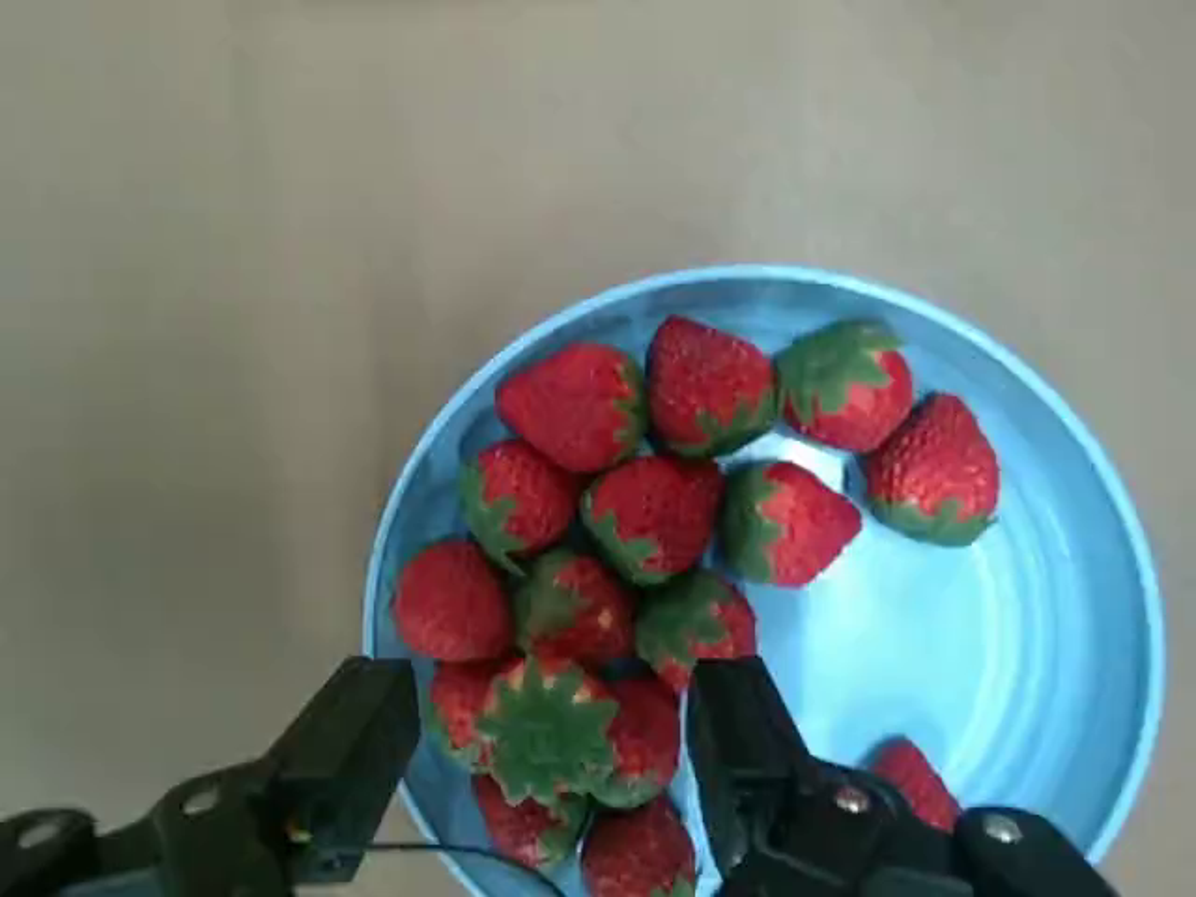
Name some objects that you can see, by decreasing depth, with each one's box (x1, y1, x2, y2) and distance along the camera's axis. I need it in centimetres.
1. red strawberry: [873, 738, 961, 832]; 19.4 cm
2. blue plate: [363, 265, 1164, 861]; 19.2 cm
3. red strawberry: [581, 796, 697, 897]; 19.0 cm
4. red strawberry: [428, 660, 508, 772]; 18.7 cm
5. red strawberry: [473, 776, 587, 871]; 18.7 cm
6. red strawberry: [391, 538, 514, 662]; 18.2 cm
7. red strawberry: [592, 678, 680, 809]; 18.2 cm
8. red strawberry: [514, 549, 634, 665]; 17.9 cm
9. red strawberry: [460, 439, 579, 574]; 17.8 cm
10. red strawberry: [635, 570, 757, 693]; 17.5 cm
11. red strawberry: [581, 456, 723, 585]; 17.4 cm
12. red strawberry: [495, 344, 647, 473]; 17.2 cm
13. red strawberry: [721, 462, 861, 587]; 16.9 cm
14. red strawberry: [648, 316, 777, 456]; 16.6 cm
15. red strawberry: [863, 394, 1000, 546]; 16.5 cm
16. red strawberry: [477, 656, 619, 805]; 16.4 cm
17. red strawberry: [776, 321, 914, 452]; 16.2 cm

